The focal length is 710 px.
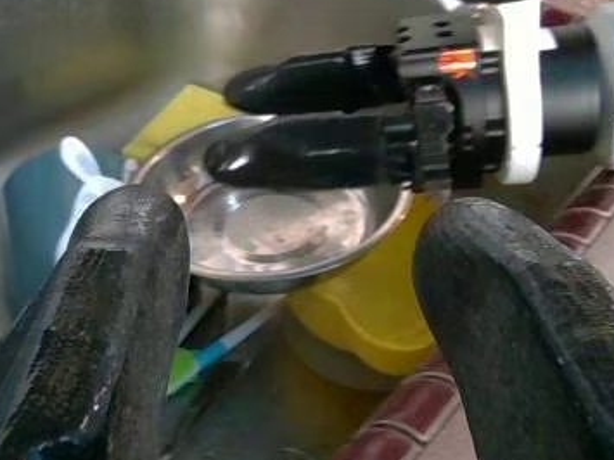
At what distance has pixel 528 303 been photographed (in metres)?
0.077

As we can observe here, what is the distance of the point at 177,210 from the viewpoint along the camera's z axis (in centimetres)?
10.1

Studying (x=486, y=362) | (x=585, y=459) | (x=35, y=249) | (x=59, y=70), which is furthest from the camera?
(x=59, y=70)

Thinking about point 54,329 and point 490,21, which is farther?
point 490,21

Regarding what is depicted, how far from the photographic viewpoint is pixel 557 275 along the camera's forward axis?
79 mm

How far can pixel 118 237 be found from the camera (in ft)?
0.273

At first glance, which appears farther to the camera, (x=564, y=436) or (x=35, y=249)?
(x=35, y=249)

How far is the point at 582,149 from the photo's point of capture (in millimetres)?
251

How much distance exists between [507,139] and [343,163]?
0.180ft

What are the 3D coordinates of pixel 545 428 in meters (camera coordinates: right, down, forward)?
(0.023, 0.019, 0.073)

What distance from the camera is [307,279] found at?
30.7 centimetres

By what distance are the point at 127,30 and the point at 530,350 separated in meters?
0.421

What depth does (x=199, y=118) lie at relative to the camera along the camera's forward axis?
0.480 meters

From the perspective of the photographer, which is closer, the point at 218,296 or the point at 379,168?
the point at 379,168

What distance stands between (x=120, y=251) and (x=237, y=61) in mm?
440

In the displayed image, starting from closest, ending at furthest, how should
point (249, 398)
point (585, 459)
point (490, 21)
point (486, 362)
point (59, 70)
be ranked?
point (585, 459), point (486, 362), point (490, 21), point (249, 398), point (59, 70)

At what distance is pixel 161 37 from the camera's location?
46.9cm

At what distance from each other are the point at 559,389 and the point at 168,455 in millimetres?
284

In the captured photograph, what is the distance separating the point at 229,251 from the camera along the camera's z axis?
0.333 metres

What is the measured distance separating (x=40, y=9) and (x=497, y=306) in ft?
1.239

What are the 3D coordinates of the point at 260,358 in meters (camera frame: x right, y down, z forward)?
(-0.025, 0.066, 0.368)

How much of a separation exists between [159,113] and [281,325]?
189mm

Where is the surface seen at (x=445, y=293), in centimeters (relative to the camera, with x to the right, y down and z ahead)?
(1.9, 0.8, 10.0)
